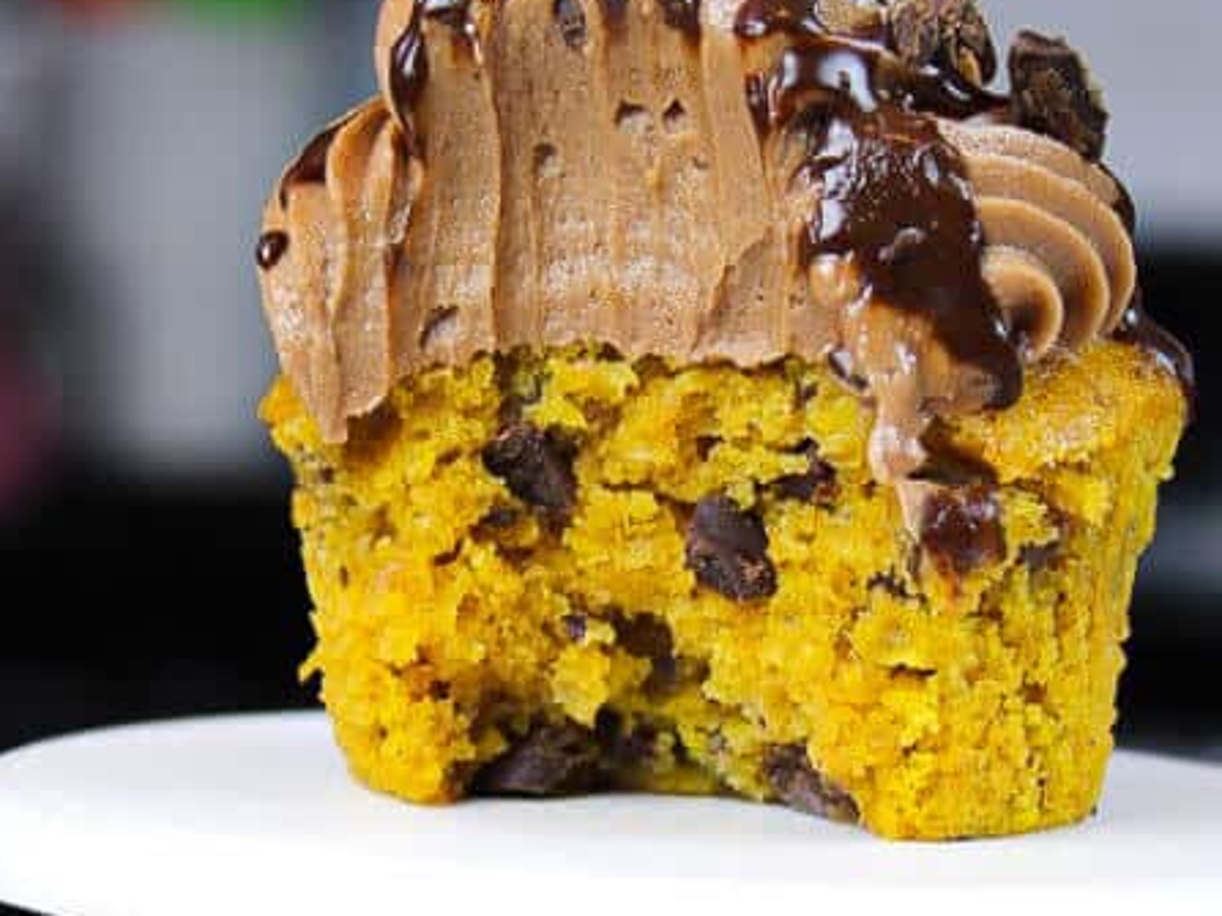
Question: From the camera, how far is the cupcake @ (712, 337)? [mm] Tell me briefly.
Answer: The camera is separated from the cupcake @ (712, 337) by 438 mm.

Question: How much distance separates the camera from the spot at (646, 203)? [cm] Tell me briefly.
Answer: The range from the camera to the spot at (646, 203) is 44 cm.

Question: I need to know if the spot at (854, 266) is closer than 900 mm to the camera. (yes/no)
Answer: Yes.

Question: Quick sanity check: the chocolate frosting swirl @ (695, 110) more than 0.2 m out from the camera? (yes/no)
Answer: Yes.

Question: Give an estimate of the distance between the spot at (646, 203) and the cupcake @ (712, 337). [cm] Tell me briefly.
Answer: The Euclidean distance from the spot at (646, 203) to the cupcake @ (712, 337) measures 1 cm.

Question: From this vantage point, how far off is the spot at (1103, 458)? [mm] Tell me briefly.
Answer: In this image, the depth of the spot at (1103, 458) is roughly 434 mm.

